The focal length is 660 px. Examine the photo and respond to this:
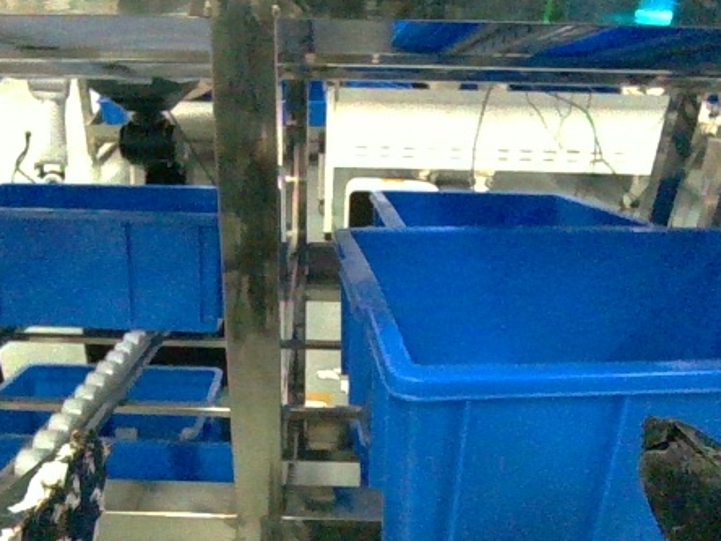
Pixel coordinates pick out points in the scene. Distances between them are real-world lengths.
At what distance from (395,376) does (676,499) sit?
28.7cm

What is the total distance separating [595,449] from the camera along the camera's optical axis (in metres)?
0.415

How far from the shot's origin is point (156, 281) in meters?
0.877

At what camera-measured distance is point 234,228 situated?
407mm

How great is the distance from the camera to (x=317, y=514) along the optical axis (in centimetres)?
51.7

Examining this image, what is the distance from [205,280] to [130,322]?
4.96 inches

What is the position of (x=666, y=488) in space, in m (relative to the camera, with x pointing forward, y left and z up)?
(0.098, -0.045, -0.033)

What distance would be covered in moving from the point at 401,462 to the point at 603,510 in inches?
5.49

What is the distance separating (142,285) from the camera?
87.8 cm

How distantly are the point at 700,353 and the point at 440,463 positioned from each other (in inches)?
20.31

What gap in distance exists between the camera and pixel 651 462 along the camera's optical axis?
0.337 feet

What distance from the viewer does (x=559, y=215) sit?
1161mm

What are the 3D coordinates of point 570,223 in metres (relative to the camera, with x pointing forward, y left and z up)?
(1.113, -0.348, 0.079)

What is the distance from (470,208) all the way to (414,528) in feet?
2.656

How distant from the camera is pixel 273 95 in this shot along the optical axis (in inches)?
14.67

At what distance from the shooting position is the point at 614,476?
0.426m

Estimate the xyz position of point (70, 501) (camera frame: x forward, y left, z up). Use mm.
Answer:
(82, 38, -30)
